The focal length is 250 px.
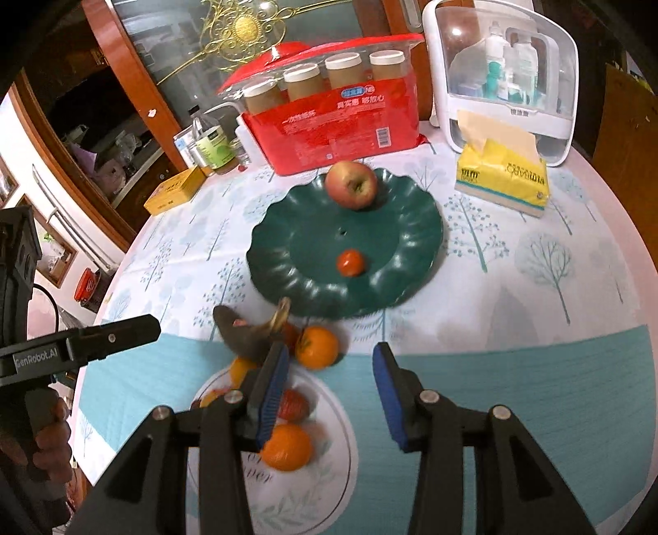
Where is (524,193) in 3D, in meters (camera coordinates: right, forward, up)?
(0.251, 0.239, 0.116)

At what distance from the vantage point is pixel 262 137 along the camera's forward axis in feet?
1.193

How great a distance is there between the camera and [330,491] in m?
0.165

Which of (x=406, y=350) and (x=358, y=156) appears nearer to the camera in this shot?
(x=406, y=350)

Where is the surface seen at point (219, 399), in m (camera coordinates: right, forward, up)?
(-0.038, 0.074, -0.040)

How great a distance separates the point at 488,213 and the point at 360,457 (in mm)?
320

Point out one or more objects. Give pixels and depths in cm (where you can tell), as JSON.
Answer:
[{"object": "white storage box", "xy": [506, 74]}, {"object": "yellow tissue pack", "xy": [502, 177], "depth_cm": 24.7}, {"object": "small red tomato", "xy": [351, 262], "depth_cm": 26.0}, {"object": "yellow tin", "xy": [175, 191], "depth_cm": 51.7}, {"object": "white plate", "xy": [329, 473], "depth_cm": 17.6}, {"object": "dark green scalloped plate", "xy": [395, 231], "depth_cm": 29.6}]

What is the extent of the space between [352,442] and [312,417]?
1.75 inches

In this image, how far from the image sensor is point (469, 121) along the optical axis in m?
0.262

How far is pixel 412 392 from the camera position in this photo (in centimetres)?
8.1

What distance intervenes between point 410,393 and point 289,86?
41.0cm

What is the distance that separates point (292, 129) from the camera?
0.350 metres

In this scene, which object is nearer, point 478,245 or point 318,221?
point 478,245

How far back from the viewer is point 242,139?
1.516 ft

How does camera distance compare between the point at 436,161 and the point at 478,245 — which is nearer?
the point at 478,245

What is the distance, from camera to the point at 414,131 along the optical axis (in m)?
0.370

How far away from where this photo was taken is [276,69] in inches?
10.85

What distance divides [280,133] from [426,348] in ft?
1.240
